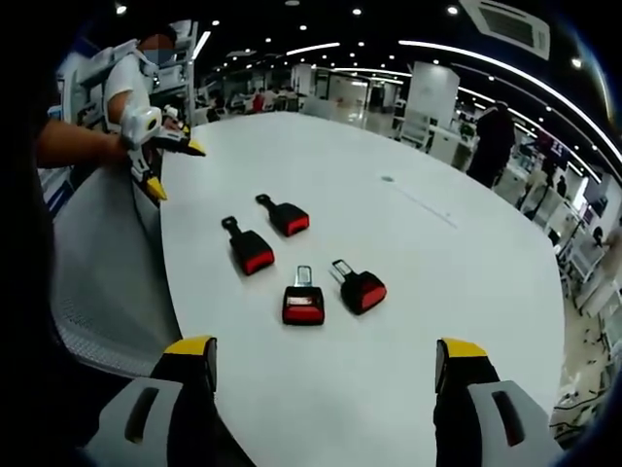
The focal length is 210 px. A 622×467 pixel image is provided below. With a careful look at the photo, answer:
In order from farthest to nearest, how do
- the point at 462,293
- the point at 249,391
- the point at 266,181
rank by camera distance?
the point at 266,181 > the point at 462,293 > the point at 249,391

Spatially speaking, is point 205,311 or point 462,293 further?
point 462,293

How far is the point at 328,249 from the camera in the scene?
0.350m

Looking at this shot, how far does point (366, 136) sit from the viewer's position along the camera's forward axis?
3.472ft

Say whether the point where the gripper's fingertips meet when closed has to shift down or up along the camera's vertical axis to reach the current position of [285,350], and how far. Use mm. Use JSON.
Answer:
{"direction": "down", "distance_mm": 69}

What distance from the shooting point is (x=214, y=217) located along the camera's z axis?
39.2 centimetres

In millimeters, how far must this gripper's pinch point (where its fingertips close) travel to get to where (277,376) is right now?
122

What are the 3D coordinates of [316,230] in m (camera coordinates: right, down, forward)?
(-0.001, -0.019, 0.386)

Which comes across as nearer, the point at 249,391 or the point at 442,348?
the point at 442,348

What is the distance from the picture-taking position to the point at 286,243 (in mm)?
353

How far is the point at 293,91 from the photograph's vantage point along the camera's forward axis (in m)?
4.608

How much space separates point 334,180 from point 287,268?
1.100 feet

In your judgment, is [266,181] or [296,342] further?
[266,181]

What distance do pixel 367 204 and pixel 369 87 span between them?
18.454ft

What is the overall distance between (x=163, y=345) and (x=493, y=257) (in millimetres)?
678

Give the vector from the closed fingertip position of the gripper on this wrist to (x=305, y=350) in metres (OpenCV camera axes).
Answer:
(-0.017, 0.069, 0.094)

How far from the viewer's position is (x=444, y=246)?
0.384 metres

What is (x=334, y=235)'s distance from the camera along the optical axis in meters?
0.379

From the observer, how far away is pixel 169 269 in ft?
0.925

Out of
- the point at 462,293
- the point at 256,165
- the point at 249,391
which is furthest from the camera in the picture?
the point at 256,165

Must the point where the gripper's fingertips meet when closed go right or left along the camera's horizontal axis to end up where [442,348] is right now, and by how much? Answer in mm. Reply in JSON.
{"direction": "right", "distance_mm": 65}

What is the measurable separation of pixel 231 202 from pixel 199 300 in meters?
0.255

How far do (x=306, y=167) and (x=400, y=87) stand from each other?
532.1 cm

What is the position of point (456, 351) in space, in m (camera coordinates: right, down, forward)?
(0.073, 0.058, 0.078)

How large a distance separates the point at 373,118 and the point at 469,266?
5370 millimetres

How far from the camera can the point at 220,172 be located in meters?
0.562

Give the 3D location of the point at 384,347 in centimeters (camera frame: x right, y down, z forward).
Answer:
(8.5, 13.6, 22.7)
